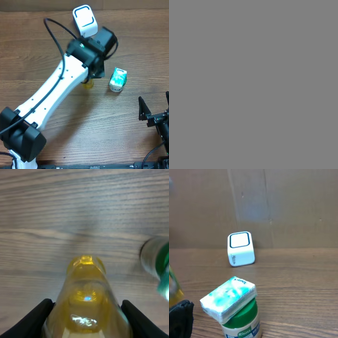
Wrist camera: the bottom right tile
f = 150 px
The real-world distance between the green-lidded jar at <242, 326> and point <300, 279> is approximately 239 mm.
The real-world distance between the white scanner at <240, 249> and point <318, 232> is approximately 300 mm.
The real-world distance between point <321, 266> and point <259, 266> is approximately 205 mm.
The real-world distance between point <318, 182> and point <287, 198> is approximately 120 mm.
From the lens, the white scanner at <240, 249> is about 535 mm away.
The depth at point <259, 266> is 528 mm.
Comparing point <318, 232> with the green-lidded jar at <242, 326>, the nearer to the camera is the green-lidded jar at <242, 326>.
In this image, the depth of point <287, 198> is roughly 547 mm.
